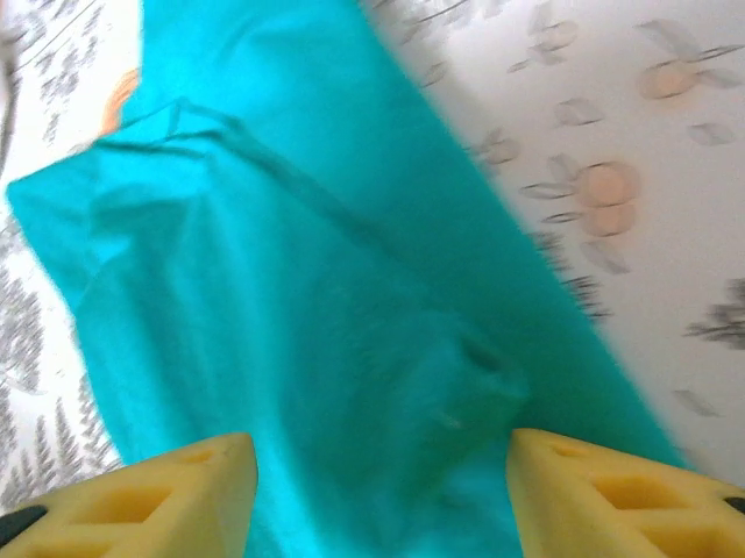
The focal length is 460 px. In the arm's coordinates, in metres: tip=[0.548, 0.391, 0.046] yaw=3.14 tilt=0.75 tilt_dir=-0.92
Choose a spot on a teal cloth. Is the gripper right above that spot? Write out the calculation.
Teal cloth: pixel (285, 262)
Where the gripper would land: (414, 436)
Offset right in the picture ≈ -0.040 m
Offset up in the picture ≈ 0.045 m
Picture right, in the arm's axes = (cos(yaw), sin(yaw)) = (cos(3.14), sin(3.14)) = (-1.000, 0.002)
Picture up, in the arm's axes = (-sin(yaw), cos(yaw)) = (-0.002, -1.000)
Move = offset right · picture right + offset up · picture up = -0.040 · (-1.000, 0.002) + 0.045 · (-0.002, -1.000) = (0.040, -0.045) m
Goal = tip + move = (0.548, 0.391) + (0.040, -0.045) = (0.588, 0.346) m
Distance to move = √(0.040² + (-0.045)²) = 0.060 m
Lined up (within 0.02 m)? 0.060 ≥ 0.02, so no
